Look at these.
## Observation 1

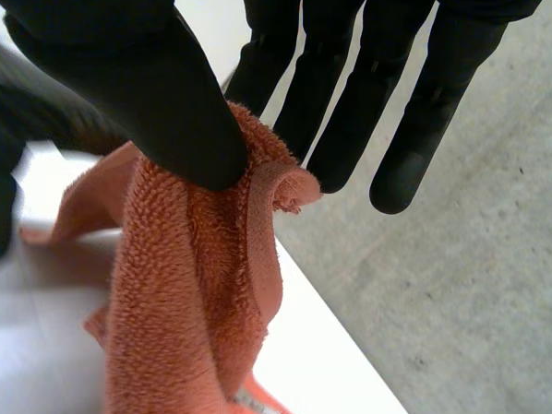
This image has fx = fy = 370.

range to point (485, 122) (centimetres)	63.7
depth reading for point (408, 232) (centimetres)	68.1
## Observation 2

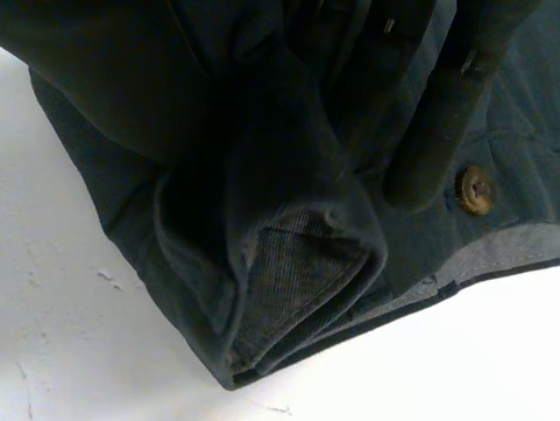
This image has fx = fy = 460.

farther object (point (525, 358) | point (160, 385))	point (525, 358)
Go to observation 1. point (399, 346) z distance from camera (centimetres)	66.4
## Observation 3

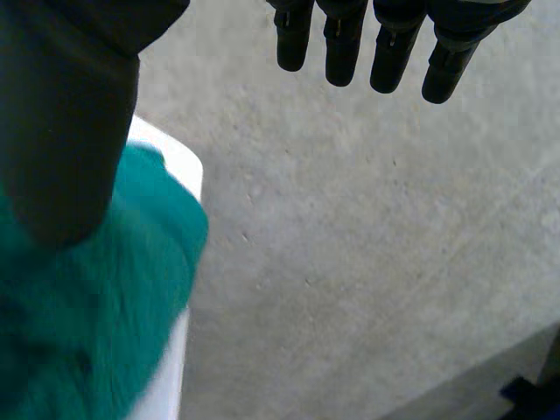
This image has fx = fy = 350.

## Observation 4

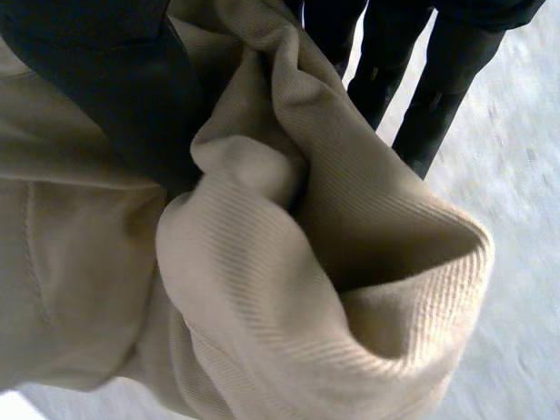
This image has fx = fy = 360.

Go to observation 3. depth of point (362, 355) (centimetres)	82.6
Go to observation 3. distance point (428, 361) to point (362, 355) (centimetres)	19.1
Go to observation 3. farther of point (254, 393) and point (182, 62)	point (254, 393)
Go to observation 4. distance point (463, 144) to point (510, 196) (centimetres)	12.3
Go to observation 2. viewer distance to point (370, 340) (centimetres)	15.7
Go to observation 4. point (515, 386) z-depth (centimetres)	57.5
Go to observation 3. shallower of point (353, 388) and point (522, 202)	point (522, 202)
